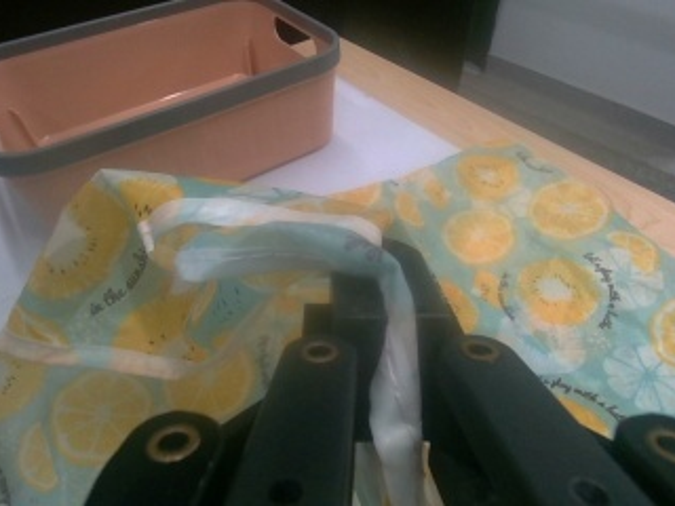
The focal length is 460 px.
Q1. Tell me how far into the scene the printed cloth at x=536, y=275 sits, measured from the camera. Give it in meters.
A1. 0.294

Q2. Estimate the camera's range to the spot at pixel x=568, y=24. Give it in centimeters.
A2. 149.0

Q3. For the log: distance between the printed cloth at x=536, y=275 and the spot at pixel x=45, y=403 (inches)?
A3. 11.2

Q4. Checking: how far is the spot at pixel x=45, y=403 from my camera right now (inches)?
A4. 8.4

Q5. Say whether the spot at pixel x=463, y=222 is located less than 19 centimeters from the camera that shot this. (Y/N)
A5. N

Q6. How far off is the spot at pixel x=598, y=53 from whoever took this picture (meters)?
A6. 1.473

